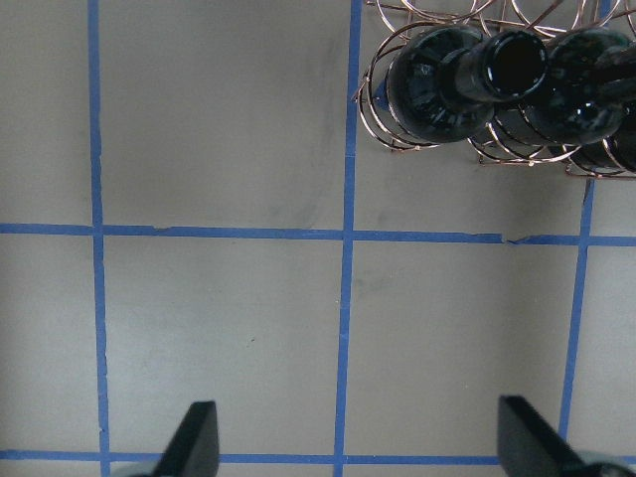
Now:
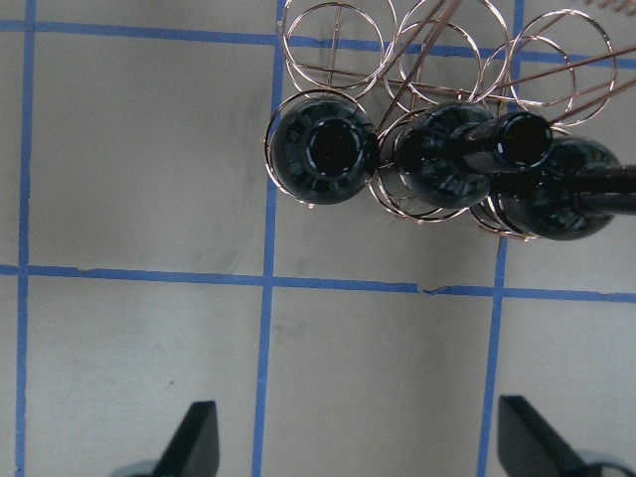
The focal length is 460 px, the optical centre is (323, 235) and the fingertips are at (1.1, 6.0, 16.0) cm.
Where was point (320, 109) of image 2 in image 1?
[441, 39]
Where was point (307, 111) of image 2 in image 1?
[426, 44]
